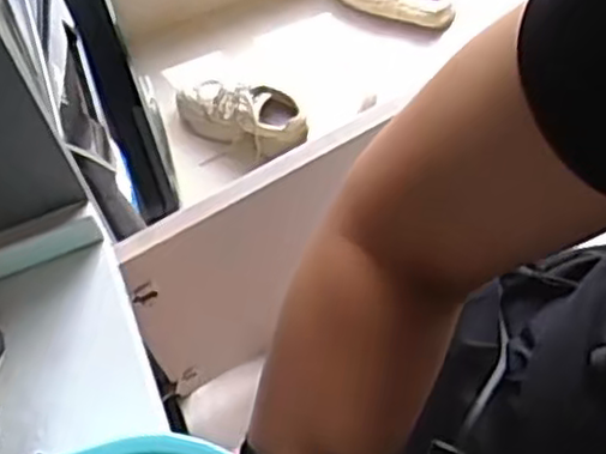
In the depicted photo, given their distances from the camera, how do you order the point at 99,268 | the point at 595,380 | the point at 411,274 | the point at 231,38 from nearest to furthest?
the point at 411,274 < the point at 595,380 < the point at 99,268 < the point at 231,38

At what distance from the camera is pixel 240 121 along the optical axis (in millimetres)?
1519

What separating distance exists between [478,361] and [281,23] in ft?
4.622

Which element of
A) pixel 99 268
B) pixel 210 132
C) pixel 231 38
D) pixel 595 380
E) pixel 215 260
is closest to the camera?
pixel 595 380

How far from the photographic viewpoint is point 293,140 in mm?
1523

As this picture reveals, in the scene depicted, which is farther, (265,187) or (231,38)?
(231,38)

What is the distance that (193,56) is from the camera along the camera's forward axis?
1.861 m

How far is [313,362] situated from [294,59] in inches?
60.48

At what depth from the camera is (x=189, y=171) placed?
5.157ft

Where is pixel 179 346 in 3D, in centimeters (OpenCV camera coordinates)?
(-21.6, 20.6, 151.0)

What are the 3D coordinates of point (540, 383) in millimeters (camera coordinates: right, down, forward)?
(119, 78, 458)

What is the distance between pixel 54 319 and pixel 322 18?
1.276 metres

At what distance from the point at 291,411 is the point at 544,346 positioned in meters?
0.153

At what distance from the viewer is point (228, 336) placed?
1531 mm

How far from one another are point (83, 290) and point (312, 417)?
1.134 ft

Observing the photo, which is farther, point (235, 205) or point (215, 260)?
point (215, 260)

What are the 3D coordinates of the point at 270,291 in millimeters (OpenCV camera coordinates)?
(-57, 109, 1494)

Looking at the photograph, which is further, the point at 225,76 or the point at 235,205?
the point at 225,76

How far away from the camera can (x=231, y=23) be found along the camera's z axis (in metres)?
1.823

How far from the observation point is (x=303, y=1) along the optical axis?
181.5 cm

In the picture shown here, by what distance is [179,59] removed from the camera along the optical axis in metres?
1.863

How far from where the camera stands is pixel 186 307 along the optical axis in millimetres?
1464

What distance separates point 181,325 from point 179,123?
376 millimetres
